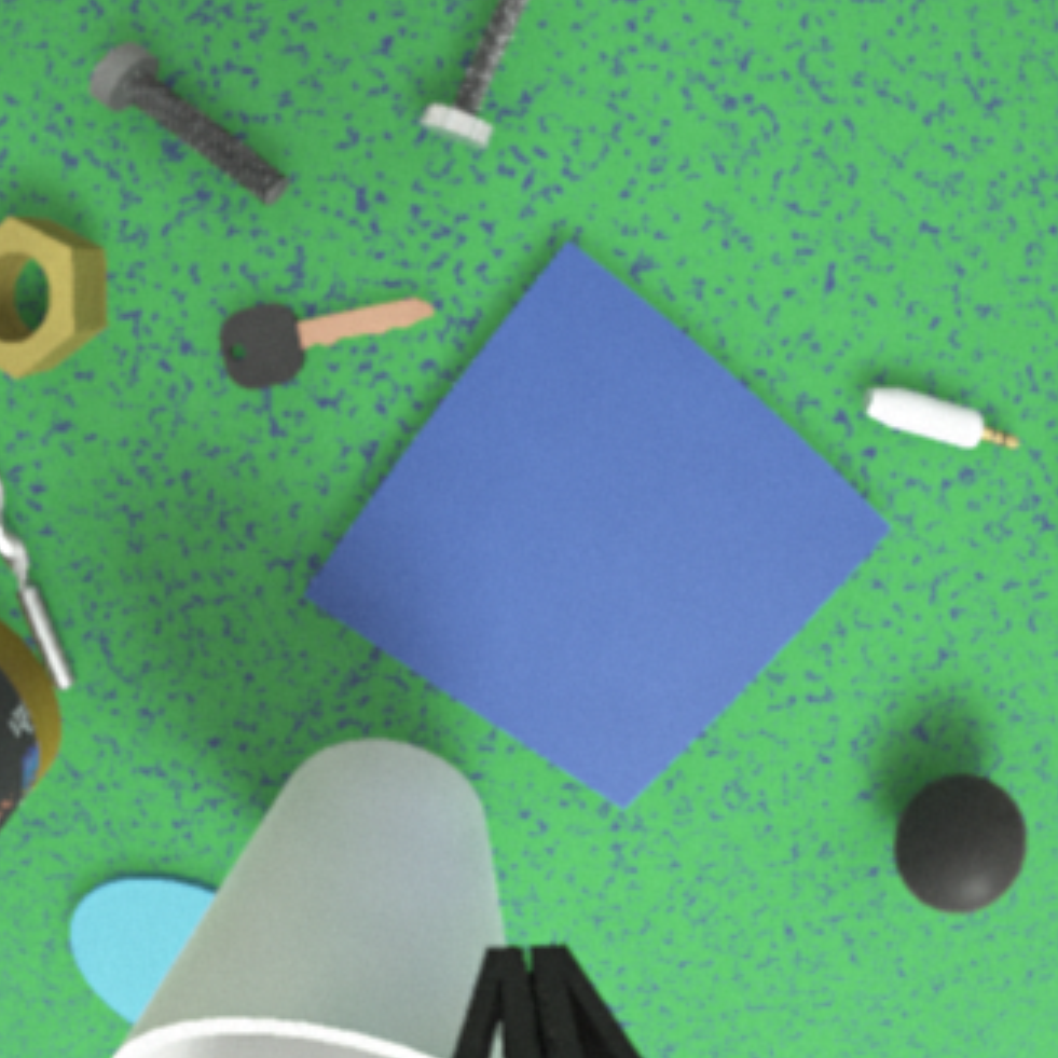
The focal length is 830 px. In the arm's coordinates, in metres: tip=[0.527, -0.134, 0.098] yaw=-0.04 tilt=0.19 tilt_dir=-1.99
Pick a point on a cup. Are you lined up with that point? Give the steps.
Cup: at (331, 959)
Going straight down, the gripper lands at: (518, 648)
Error right in the picture ≈ -0.031 m
Error up in the picture ≈ -0.019 m
Picture right, in the arm's axes = (cos(yaw), sin(yaw)) = (cos(-0.04), sin(-0.04)) = (0.999, -0.040)
Picture up, in the arm's axes = (-sin(yaw), cos(yaw)) = (0.040, 0.999)
Move = error right × picture right + error up × picture up = -0.031 × (0.999, -0.040) + (-0.019) × (0.040, 0.999) = (-0.032, -0.018) m
Goal = tip + move = (0.527, -0.134) + (-0.032, -0.018) = (0.495, -0.152) m
Length of the move = √((-0.032)² + (-0.018)²) = 0.037 m
Lined up (within 0.02 m)? 0.037 ≥ 0.02, so no
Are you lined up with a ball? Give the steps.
Ball: at (959, 842)
Going straight down, the gripper lands at: (518, 648)
Error right in the picture ≈ 0.116 m
Error up in the picture ≈ -0.040 m
Picture right, in the arm's axes = (cos(yaw), sin(yaw)) = (cos(-0.04), sin(-0.04)) = (0.999, -0.040)
Picture up, in the arm's axes = (-sin(yaw), cos(yaw)) = (0.040, 0.999)
Move = error right × picture right + error up × picture up = 0.116 × (0.999, -0.040) + (-0.040) × (0.040, 0.999) = (0.114, -0.045) m
Goal = tip + move = (0.527, -0.134) + (0.114, -0.045) = (0.641, -0.179) m
Length of the move = √(0.114² + (-0.045)²) = 0.123 m
Lined up (within 0.02 m)? 0.123 ≥ 0.02, so no
